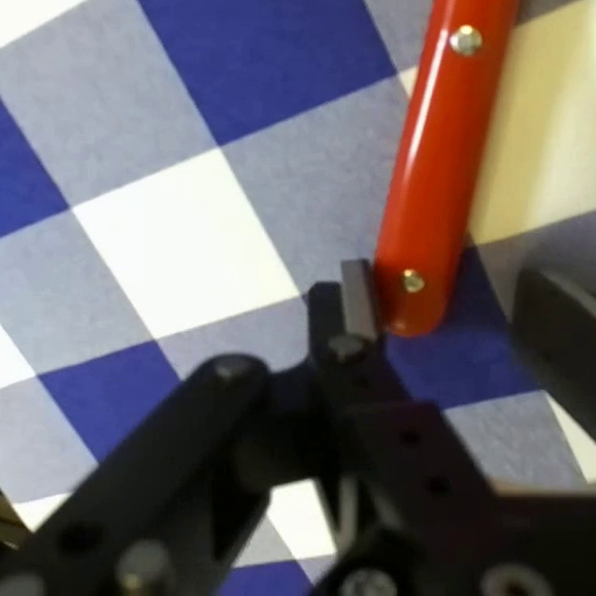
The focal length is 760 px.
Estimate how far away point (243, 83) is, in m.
0.17
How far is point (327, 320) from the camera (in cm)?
14.3
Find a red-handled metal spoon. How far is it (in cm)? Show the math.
Location: (454, 111)
Endpoints: (414, 82), (495, 101)
Apparent size = √((495 − 414)² + (101 − 82)²) = 83 px
Actual size ≈ 1.6 cm
Depth = focal length × actual size / apparent size = 760 × 1.6 / 83 = 14.7 cm
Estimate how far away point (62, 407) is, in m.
0.23
